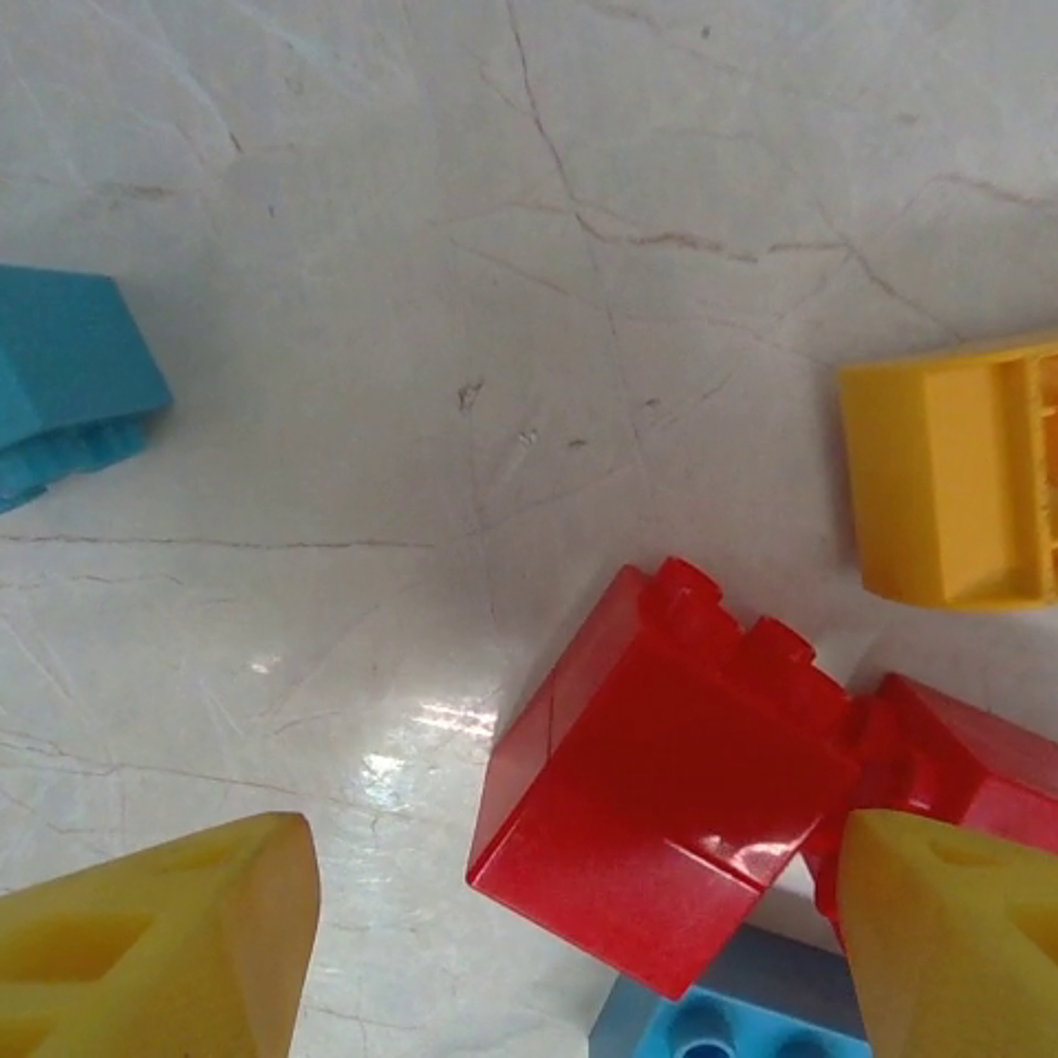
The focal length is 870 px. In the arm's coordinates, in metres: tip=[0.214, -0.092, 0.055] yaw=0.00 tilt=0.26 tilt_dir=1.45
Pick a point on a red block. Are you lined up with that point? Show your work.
Red block: at (673, 765)
Where the gripper would land: (573, 819)
Gap right in the picture ≈ 0.012 m
Gap up in the picture ≈ 0.007 m
Picture right, in the arm's axes = (cos(yaw), sin(yaw)) = (cos(0.00), sin(0.00)) = (1.000, 0.000)
Picture up, in the arm's axes = (-sin(yaw), cos(yaw)) = (0.000, 1.000)
Move = gap right · picture right + gap up · picture up = 0.012 · (1.000, 0.000) + 0.007 · (0.000, 1.000) = (0.012, 0.007) m
Target = tip + move = (0.214, -0.092) + (0.012, 0.007) = (0.226, -0.085) m
Distance to move = √(0.012² + 0.007²) = 0.014 m
Lined up (within 0.02 m)? 0.014 < 0.02, so yes
